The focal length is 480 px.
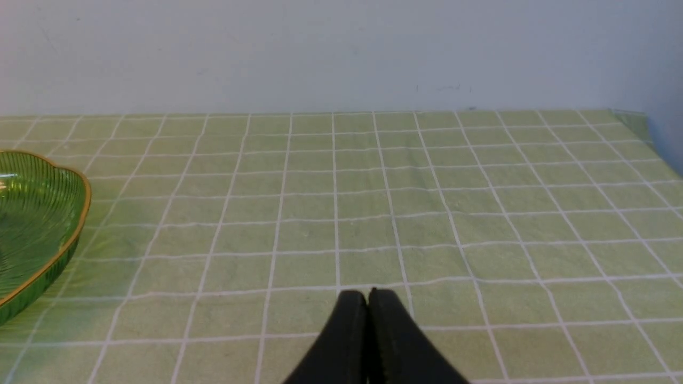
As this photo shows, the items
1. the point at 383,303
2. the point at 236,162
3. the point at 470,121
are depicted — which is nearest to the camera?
the point at 383,303

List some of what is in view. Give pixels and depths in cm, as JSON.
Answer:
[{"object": "plate", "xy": [38, 223], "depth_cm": 38.7}]

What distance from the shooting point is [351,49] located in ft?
1.811

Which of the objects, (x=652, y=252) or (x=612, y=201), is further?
(x=612, y=201)

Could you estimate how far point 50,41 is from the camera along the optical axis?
53.5 centimetres

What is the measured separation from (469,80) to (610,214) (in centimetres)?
23.7

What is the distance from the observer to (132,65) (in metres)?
0.555

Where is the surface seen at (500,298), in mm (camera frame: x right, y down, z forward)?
(104, 68, 339)

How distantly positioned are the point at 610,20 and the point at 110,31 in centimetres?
55.2

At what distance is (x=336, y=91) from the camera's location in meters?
0.584

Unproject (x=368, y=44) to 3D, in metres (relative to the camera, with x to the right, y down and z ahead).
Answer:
(0.020, -0.177, 0.548)

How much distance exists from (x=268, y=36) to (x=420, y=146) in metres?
0.209

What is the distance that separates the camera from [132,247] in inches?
15.14

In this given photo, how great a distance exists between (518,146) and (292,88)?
26.9cm

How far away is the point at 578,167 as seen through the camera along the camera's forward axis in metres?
0.494

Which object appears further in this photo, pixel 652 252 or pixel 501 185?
pixel 501 185

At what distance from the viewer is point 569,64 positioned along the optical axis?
22.61 inches

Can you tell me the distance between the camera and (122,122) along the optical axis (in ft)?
1.877
